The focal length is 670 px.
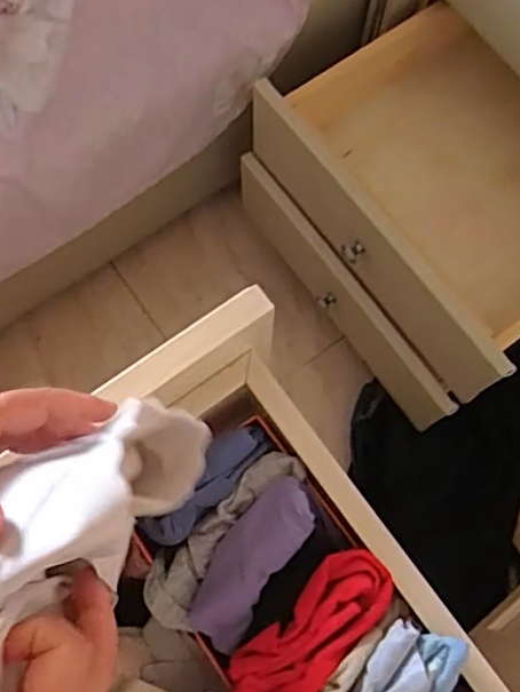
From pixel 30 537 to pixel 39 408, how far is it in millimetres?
80

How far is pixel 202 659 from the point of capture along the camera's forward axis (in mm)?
524

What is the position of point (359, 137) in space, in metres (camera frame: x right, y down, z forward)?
(0.121, -0.254, 0.816)

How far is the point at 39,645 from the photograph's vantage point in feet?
0.955

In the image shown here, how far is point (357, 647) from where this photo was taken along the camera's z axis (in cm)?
46.0

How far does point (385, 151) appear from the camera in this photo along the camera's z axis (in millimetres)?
818

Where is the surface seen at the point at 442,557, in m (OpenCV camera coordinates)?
(0.234, 0.271, 0.859)

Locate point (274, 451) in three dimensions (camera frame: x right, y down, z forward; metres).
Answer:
(0.011, 0.082, 0.525)

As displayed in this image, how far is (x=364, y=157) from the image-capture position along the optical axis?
81.5cm

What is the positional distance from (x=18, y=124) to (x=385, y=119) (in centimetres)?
42.4

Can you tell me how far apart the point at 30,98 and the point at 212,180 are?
35.0 centimetres

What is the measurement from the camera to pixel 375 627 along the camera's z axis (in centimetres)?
46.5

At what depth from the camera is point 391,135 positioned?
0.819 meters

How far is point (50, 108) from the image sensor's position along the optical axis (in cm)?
68.5

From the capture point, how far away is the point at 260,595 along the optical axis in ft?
1.602
